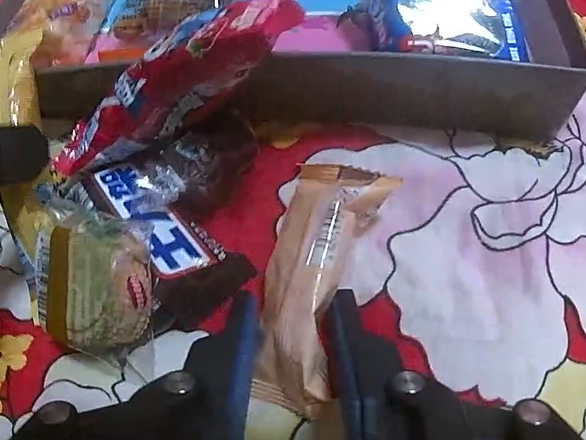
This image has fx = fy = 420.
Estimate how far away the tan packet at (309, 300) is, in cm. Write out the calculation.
Physical span ≈ 7.3 cm
Opposite edges: (276, 402), (352, 168)
Apparent span = sqrt((352 - 276)^2 + (402 - 168)^2) = 246 px
Depth = focal length * physical span / apparent span = 420 * 7.3 / 246 = 12.5 cm
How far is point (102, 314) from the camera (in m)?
0.10
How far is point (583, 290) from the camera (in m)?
0.11
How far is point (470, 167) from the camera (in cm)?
13.9
